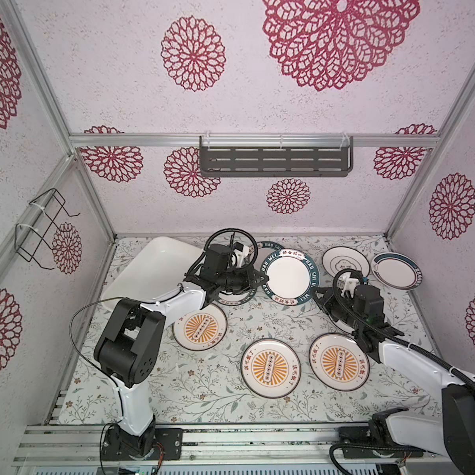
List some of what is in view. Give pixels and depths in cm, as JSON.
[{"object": "striped rim plate", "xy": [397, 271], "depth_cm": 111.9}]
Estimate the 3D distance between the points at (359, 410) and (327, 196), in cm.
75.4
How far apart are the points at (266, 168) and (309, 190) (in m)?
0.260
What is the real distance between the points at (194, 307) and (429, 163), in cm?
93.7
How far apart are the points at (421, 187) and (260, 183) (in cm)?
58.9
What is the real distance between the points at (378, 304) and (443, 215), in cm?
55.2
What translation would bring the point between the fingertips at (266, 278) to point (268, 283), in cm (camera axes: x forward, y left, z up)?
-1.1, -0.6, -1.4
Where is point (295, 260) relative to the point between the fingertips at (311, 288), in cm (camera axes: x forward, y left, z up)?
3.7, 4.0, 8.5
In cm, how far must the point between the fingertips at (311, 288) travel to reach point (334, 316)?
11.5
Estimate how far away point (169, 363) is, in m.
0.895
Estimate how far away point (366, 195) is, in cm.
115.4
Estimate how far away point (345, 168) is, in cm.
95.6
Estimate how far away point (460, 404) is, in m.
0.428
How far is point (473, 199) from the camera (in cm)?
85.7
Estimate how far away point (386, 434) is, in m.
0.659
